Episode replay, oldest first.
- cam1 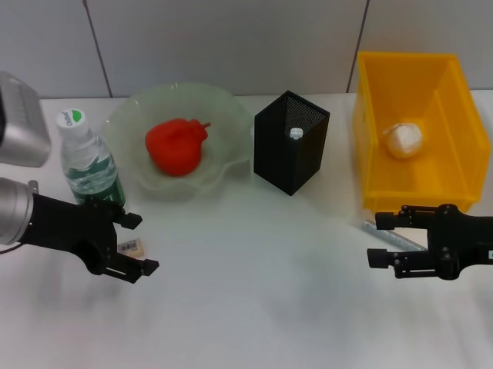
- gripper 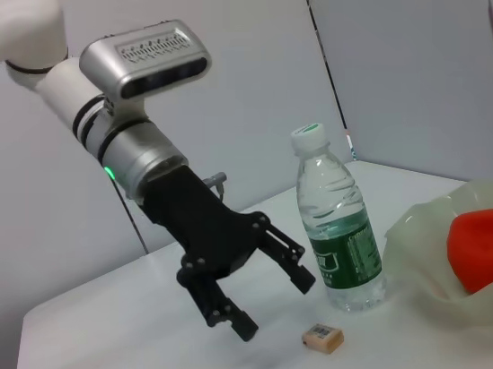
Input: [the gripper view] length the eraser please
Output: 0.035 metres
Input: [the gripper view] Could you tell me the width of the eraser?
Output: 0.024 metres
